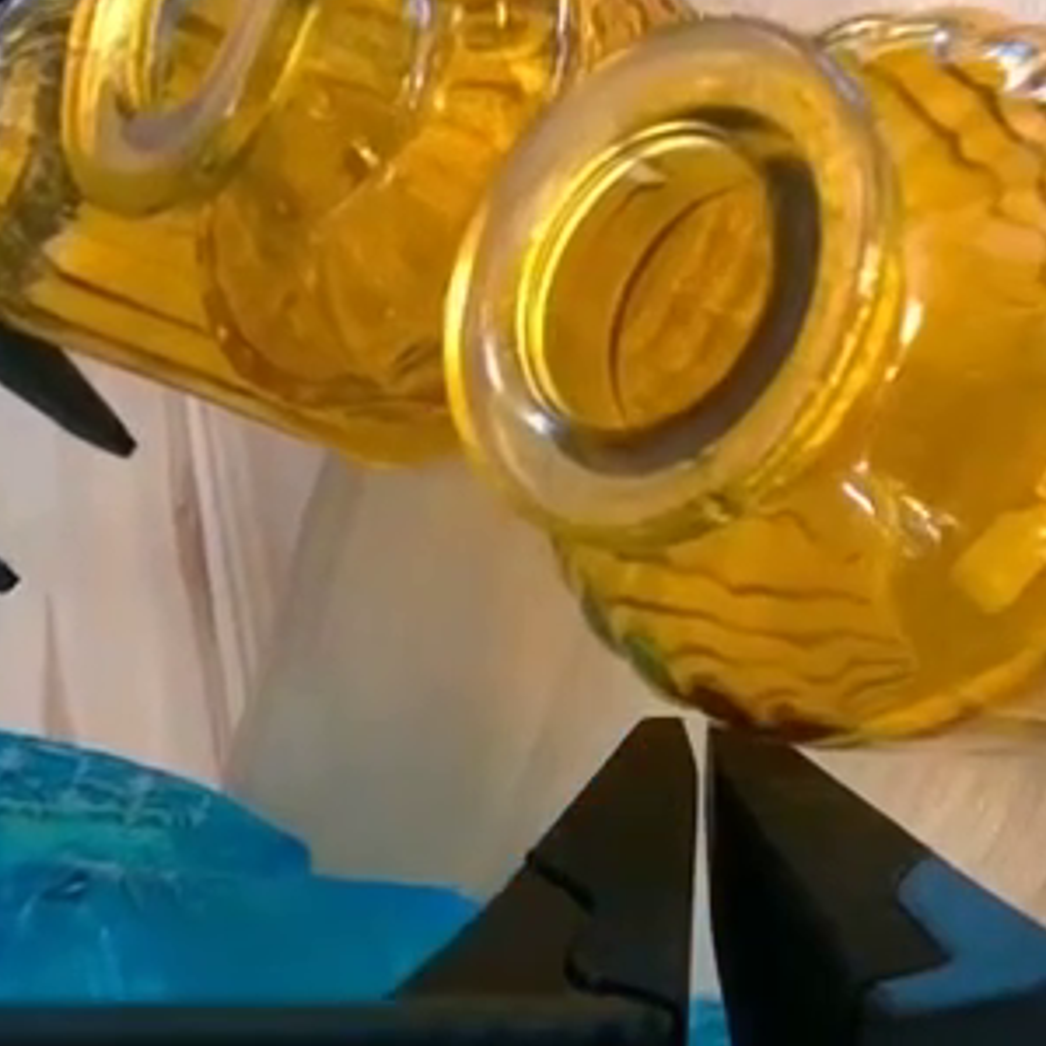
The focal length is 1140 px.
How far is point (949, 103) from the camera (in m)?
0.08
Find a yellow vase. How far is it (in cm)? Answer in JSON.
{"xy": [893, 404], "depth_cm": 8.3}
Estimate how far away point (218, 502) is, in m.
0.37
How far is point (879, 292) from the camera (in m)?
0.08
